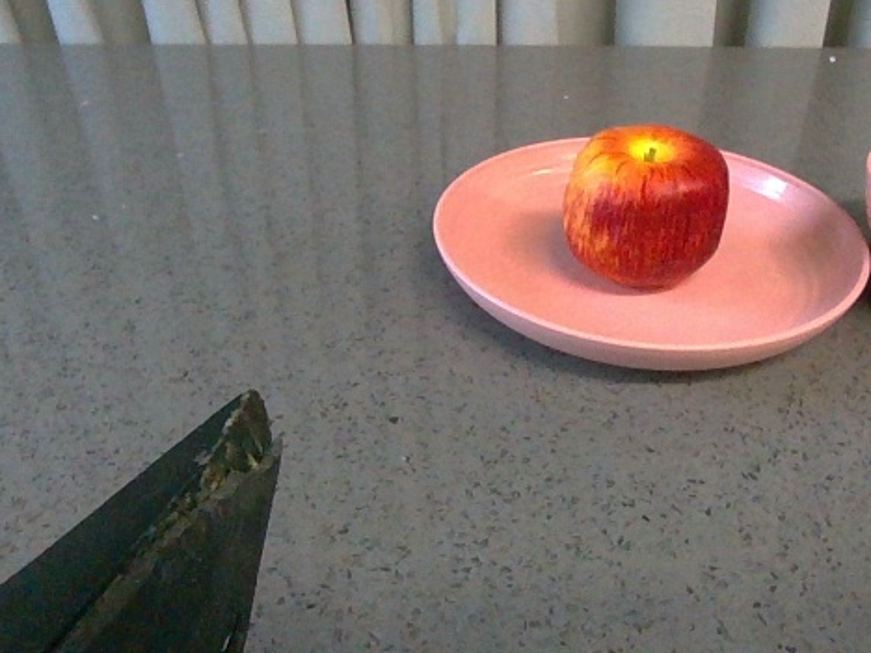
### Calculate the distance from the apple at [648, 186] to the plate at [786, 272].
Approx. 9.5 cm.

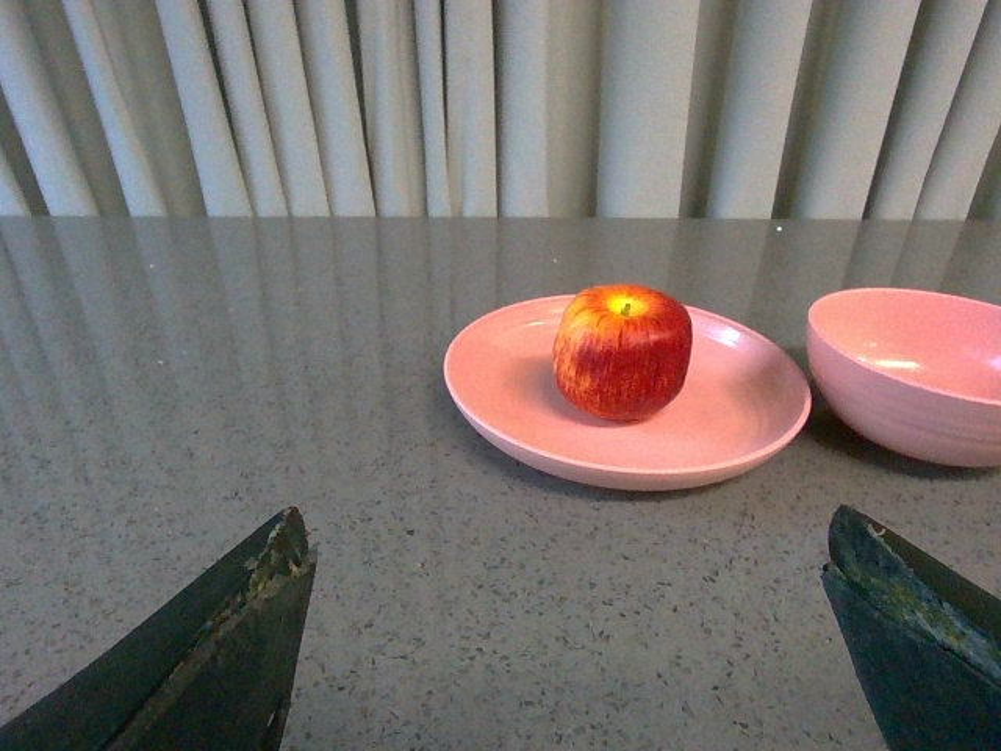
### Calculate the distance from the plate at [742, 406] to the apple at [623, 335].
Approx. 9.7 cm.

